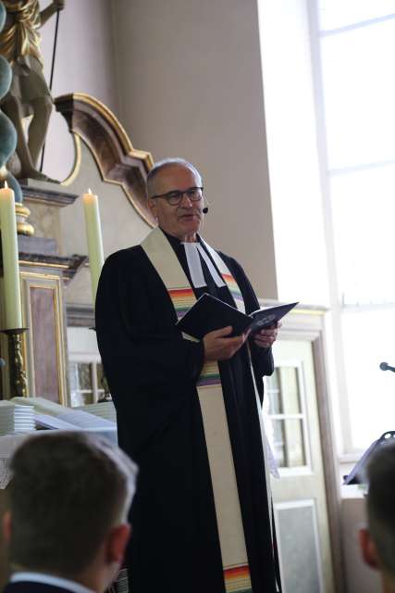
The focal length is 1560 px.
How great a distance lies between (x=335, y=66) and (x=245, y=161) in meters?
1.70

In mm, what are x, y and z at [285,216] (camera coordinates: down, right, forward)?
(-612, 672, 11910)

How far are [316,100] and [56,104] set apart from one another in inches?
158

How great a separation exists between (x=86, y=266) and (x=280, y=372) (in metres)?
2.40

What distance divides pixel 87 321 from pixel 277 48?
156 inches

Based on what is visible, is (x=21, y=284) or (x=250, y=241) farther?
(x=250, y=241)

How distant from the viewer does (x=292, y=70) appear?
495 inches

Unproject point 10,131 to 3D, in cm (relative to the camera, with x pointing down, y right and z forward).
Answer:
(-73, -83, 691)

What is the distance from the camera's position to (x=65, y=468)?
8.04ft

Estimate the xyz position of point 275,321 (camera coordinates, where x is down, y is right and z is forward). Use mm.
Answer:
(82, 261, 5230)

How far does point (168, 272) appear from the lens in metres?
5.57

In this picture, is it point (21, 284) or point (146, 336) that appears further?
point (21, 284)

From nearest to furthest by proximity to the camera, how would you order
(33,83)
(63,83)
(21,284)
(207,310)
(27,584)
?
(27,584) → (207,310) → (21,284) → (33,83) → (63,83)

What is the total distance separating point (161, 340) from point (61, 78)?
6611 mm

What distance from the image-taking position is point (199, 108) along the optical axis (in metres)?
12.3

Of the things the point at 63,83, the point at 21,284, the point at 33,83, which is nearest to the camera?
the point at 21,284

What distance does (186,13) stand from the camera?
1246 centimetres

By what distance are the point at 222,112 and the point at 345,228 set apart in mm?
1522

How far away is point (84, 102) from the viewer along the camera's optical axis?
30.8ft

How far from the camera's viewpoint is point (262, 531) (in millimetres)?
5271

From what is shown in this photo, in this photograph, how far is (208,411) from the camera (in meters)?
5.28

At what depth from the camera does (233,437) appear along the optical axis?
529 cm
